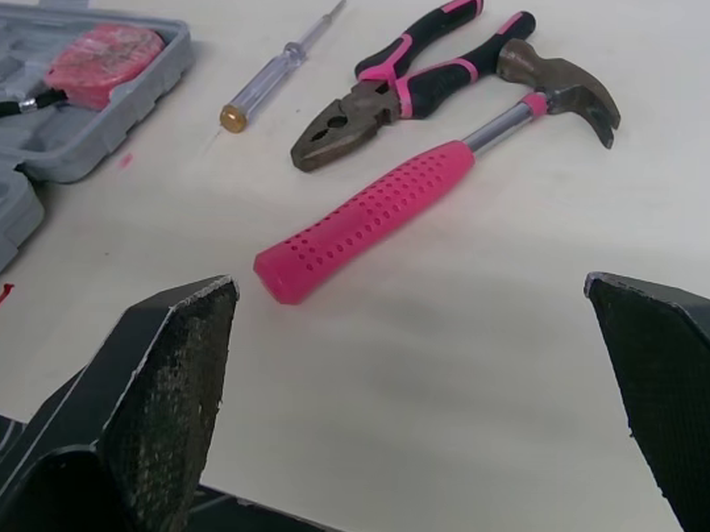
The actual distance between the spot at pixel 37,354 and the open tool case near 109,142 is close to 111 millimetres.
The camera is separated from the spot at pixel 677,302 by 74 millimetres.
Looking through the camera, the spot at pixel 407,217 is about 205 millimetres away.
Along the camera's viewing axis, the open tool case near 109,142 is 252 millimetres out.
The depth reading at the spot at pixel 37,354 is 191 millimetres.
